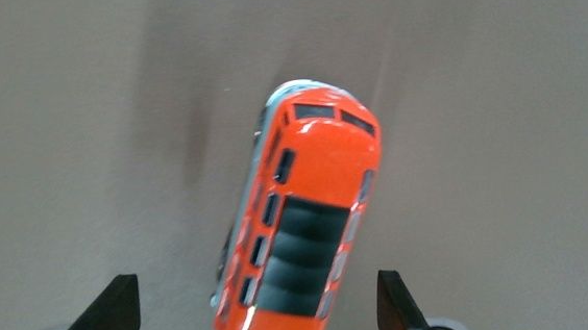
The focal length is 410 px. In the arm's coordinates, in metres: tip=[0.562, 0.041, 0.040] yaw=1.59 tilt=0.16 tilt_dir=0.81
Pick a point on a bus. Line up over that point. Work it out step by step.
Bus: pixel (297, 233)
Going straight down, the gripper lands at: (260, 280)
Offset right in the image ≈ 0.015 m
Offset up in the image ≈ 0.021 m
Image right, in the arm's axes = (cos(yaw), sin(yaw)) = (cos(1.59), sin(1.59)) = (-0.019, 1.000)
Image up, in the arm's axes = (-sin(yaw), cos(yaw)) = (-1.000, -0.019)
Move = offset right × image right + offset up × image up = 0.015 × (-0.019, 1.000) + 0.021 × (-1.000, -0.019) = (-0.021, 0.015) m
Target = tip + move = (0.562, 0.041) + (-0.021, 0.015) = (0.541, 0.056) m
Length of the move = √((-0.021)² + 0.015²) = 0.026 m
Already lined up (within 0.02 m)? 0.026 ≥ 0.02, so no
